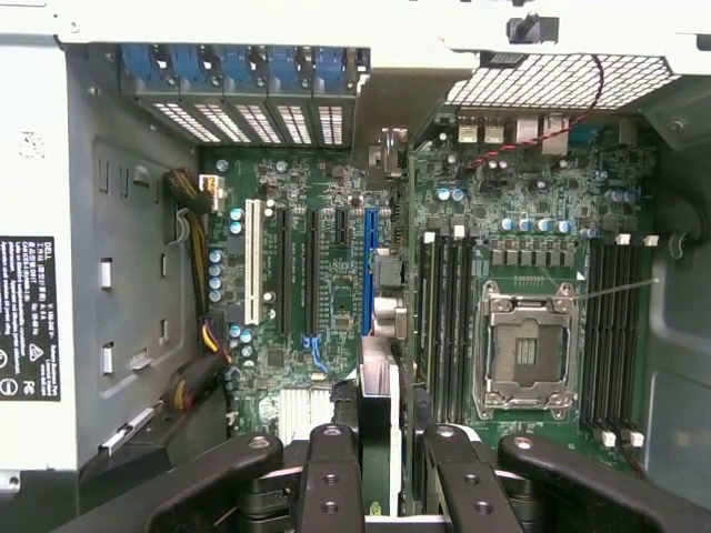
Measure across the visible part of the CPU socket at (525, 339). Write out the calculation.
Physical size ~ 8.3 cm
Edge pixels: (524, 409), (527, 296)
Size in pixels = sqrt((527 - 524)**2 + (409 - 296)**2) = 113 px
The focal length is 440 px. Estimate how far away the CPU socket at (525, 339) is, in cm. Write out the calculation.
Depth = focal length * physical size / size in pixels = 440 * 8.3 / 113 = 32.3 cm
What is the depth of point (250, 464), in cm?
9.5
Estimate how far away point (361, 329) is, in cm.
31.6
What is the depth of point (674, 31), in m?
0.176
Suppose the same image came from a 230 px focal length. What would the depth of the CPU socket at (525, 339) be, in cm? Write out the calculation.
Depth = focal length * physical size / size in pixels = 230 * 8.3 / 113 = 16.9 cm
